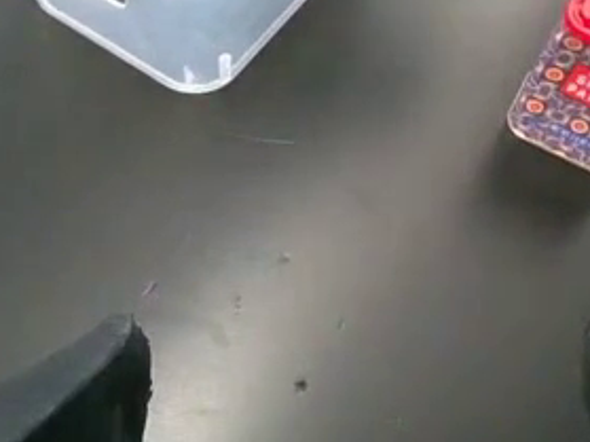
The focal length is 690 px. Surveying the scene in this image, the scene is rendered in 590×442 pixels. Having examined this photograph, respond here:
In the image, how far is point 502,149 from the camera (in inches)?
13.83

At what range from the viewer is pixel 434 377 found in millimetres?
296

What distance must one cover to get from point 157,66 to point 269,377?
165 millimetres

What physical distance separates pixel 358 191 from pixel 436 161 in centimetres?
4.4

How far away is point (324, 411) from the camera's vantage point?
0.288m

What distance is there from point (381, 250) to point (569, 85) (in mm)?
113

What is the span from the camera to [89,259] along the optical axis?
31.5cm

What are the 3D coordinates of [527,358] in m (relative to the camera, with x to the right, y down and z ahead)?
(0.103, 0.061, 0.302)

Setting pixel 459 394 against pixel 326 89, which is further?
pixel 326 89

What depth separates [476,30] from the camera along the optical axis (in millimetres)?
386

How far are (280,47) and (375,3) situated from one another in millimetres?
64

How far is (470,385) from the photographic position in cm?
29.6

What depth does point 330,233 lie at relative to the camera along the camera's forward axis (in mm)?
326

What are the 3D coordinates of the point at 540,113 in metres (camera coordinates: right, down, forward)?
(0.118, -0.052, 0.330)

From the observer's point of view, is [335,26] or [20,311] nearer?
[20,311]

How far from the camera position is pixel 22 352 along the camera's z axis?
294 mm

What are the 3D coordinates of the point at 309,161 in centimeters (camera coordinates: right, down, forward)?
(0.7, -2.9, 34.3)

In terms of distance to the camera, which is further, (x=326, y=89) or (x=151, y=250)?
(x=326, y=89)

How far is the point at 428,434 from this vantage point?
28.5 centimetres

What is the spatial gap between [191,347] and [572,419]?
16.7cm

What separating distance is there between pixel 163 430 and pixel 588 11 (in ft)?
0.808
